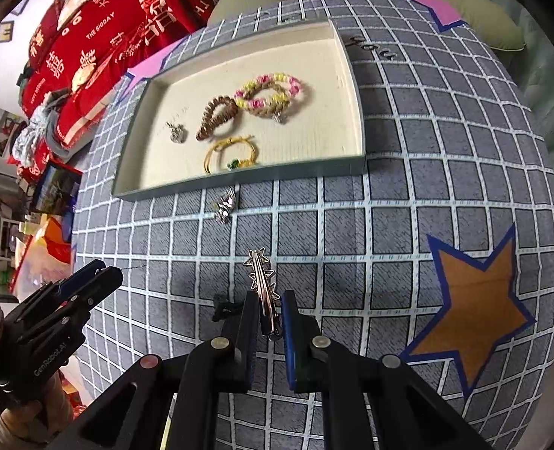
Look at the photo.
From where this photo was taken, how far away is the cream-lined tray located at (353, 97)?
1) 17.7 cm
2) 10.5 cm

1

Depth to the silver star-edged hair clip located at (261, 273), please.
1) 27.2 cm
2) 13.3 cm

2

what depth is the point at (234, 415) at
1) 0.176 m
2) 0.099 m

1

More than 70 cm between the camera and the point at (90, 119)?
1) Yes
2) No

1

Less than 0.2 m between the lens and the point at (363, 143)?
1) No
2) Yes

2

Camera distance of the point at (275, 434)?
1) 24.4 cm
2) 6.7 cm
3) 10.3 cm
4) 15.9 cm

4

